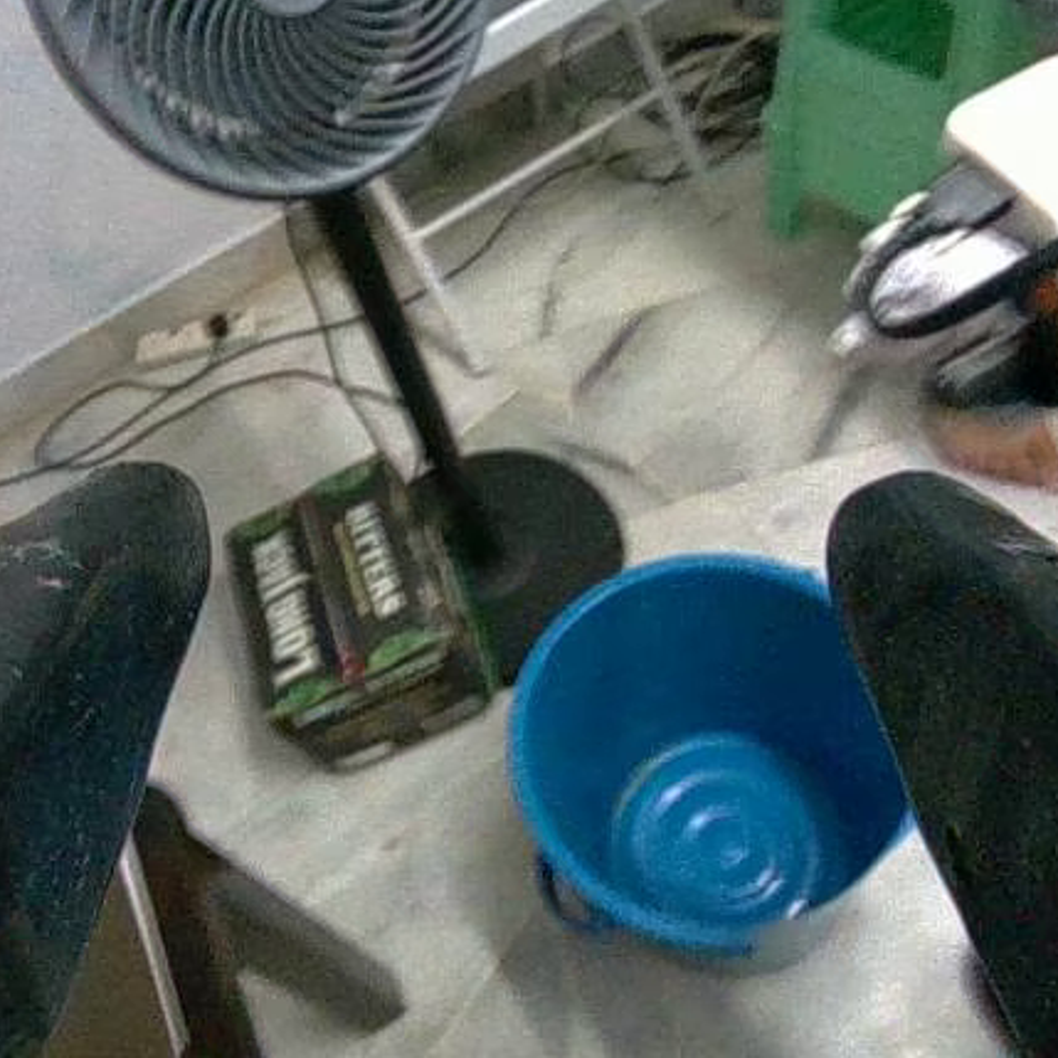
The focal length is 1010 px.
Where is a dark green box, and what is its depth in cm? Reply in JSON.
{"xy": [346, 607], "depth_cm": 90.7}
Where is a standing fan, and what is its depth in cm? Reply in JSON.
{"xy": [257, 11], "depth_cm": 52.8}
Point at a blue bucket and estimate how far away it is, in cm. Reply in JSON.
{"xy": [711, 755], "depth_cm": 88.1}
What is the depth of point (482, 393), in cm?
121.8
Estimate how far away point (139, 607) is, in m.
0.080
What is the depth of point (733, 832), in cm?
84.1
